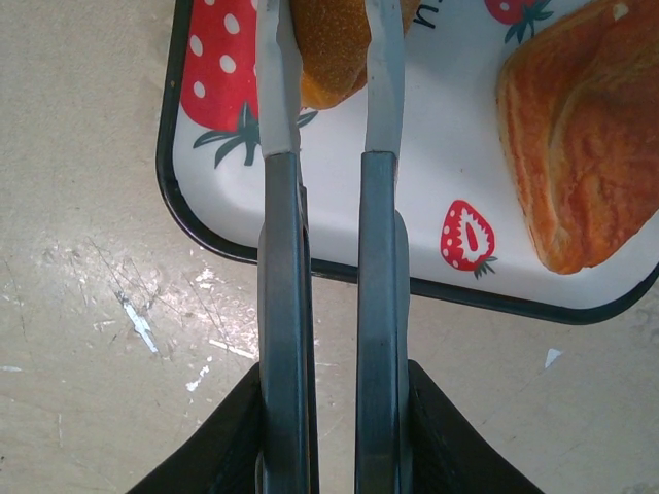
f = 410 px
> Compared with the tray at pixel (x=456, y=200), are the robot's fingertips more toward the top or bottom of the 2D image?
bottom
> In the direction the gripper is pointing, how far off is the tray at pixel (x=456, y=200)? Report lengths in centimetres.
~12.8 cm
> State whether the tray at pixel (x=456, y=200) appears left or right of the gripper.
right
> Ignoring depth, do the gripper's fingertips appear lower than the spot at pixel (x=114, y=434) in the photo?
no
